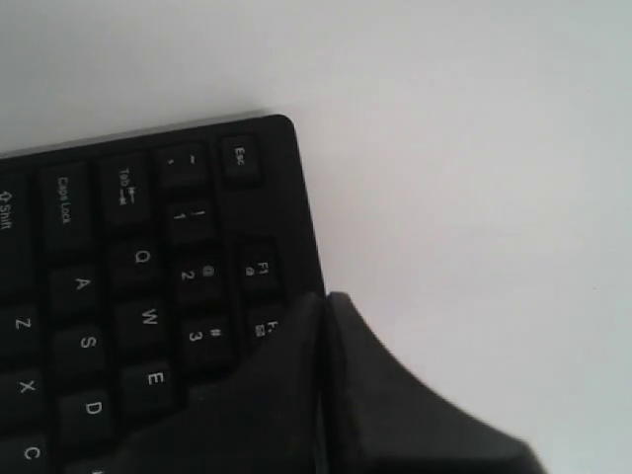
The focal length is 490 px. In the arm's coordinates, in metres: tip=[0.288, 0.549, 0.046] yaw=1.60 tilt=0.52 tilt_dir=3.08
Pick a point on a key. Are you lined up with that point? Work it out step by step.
Key: at (16, 257)
Going straight down, the gripper lands at: (308, 336)
Gap right in the image ~ -0.092 m
Gap up in the image ~ 0.025 m
Image right, in the arm's axes = (cos(yaw), sin(yaw)) = (cos(1.60), sin(1.60)) = (-0.029, 1.000)
Image up, in the arm's axes = (-sin(yaw), cos(yaw)) = (-1.000, -0.029)
Move = gap right * image right + gap up * image up = -0.092 * (-0.029, 1.000) + 0.025 * (-1.000, -0.029) = (-0.022, -0.093) m
Goal = tip + move = (0.288, 0.549) + (-0.022, -0.093) = (0.266, 0.456) m
Distance to move = sqrt((-0.022)**2 + (-0.093)**2) = 0.096 m
Lined up (within 0.02 m)? 0.096 >= 0.02, so no
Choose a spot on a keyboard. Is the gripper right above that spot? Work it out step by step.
Keyboard: at (156, 252)
Going straight down, the gripper lands at: (308, 336)
Gap right in the image ~ -0.050 m
Gap up in the image ~ 0.027 m
Image right, in the arm's axes = (cos(yaw), sin(yaw)) = (cos(1.60), sin(1.60)) = (-0.029, 1.000)
Image up, in the arm's axes = (-sin(yaw), cos(yaw)) = (-1.000, -0.029)
Move = gap right * image right + gap up * image up = -0.050 * (-0.029, 1.000) + 0.027 * (-1.000, -0.029) = (-0.026, -0.051) m
Goal = tip + move = (0.288, 0.549) + (-0.026, -0.051) = (0.262, 0.498) m
Distance to move = sqrt((-0.026)**2 + (-0.051)**2) = 0.057 m
Lined up (within 0.02 m)? 0.057 >= 0.02, so no
